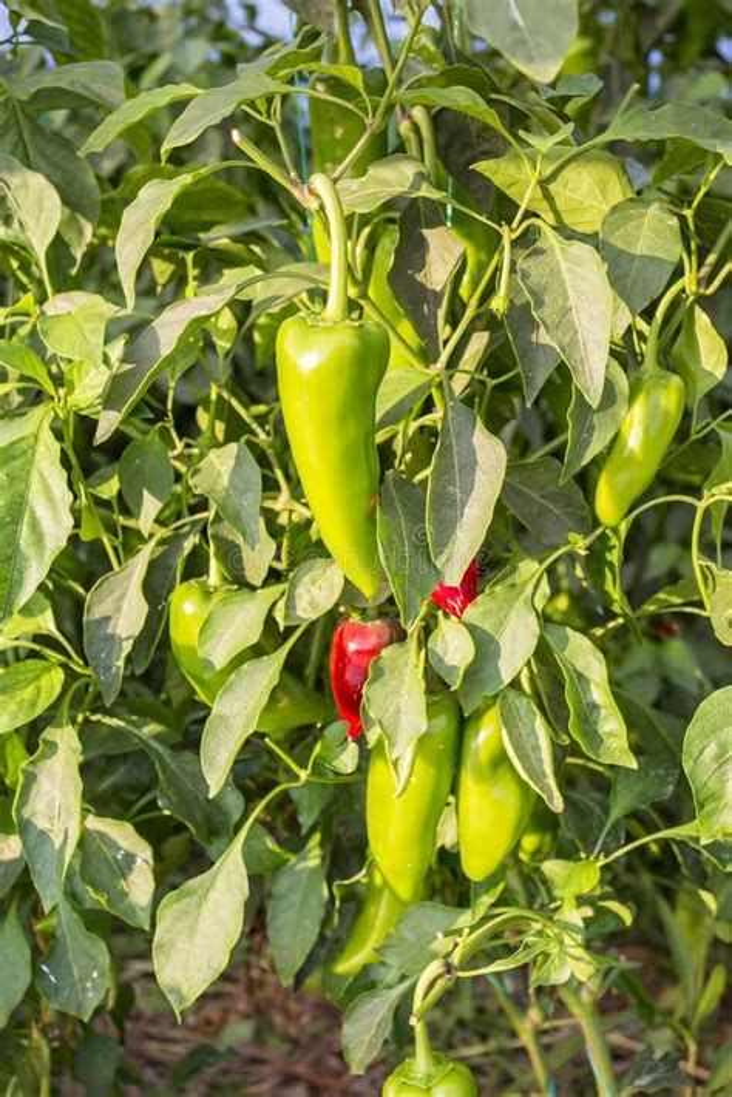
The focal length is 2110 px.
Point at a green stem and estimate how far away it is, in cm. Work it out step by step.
Location: (335, 247)
Endpoints: (325, 175), (340, 323)
Size in pixels = √((340 - 325)² + (323 - 175)²) = 149 px
Actual size ≈ 5.7 cm
Depth = focal length · actual size / size in pixels = 2110 · 5.7 / 149 = 80.7 cm
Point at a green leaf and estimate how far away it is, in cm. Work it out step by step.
Location: (462, 489)
Endpoints: (453, 585), (470, 409)
Size in pixels = √((470 - 453)² + (585 - 409)²) = 177 px
Actual size ≈ 6.9 cm
Depth = focal length · actual size / size in pixels = 2110 · 6.9 / 177 = 82.3 cm
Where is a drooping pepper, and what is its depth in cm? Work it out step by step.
Location: (335, 412)
Endpoints: (317, 175), (369, 597)
Size in pixels = √((369 - 317)² + (597 - 175)²) = 425 px
Actual size ≈ 16.6 cm
Depth = focal length · actual size / size in pixels = 2110 · 16.6 / 425 = 82.4 cm
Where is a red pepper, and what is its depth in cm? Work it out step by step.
Location: (355, 664)
Endpoints: (349, 738), (366, 621)
Size in pixels = √((366 - 349)² + (738 - 621)²) = 118 px
Actual size ≈ 5.1 cm
Depth = focal length · actual size / size in pixels = 2110 · 5.1 / 118 = 91.2 cm
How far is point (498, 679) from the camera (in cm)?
84.5
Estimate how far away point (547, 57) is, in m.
0.697
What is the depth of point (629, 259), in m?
0.837
